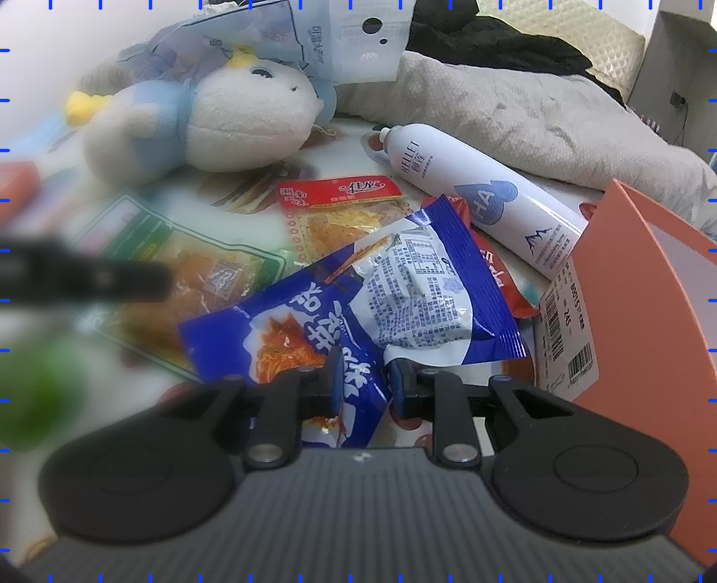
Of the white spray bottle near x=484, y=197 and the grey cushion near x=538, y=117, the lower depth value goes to the white spray bottle.
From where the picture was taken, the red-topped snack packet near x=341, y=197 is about 28 centimeters away.
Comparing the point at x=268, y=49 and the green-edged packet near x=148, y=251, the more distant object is the point at x=268, y=49.
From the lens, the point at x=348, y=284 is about 16 centimeters away.
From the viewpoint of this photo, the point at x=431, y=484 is 5 centimeters away.
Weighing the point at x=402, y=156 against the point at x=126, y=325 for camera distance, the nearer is the point at x=126, y=325.
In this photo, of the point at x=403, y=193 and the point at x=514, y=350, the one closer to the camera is the point at x=514, y=350.
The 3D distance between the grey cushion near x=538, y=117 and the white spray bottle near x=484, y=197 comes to 26 centimeters.
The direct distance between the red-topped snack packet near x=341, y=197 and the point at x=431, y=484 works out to 25 centimeters.
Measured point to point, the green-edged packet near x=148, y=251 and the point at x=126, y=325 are 6 centimeters apart.
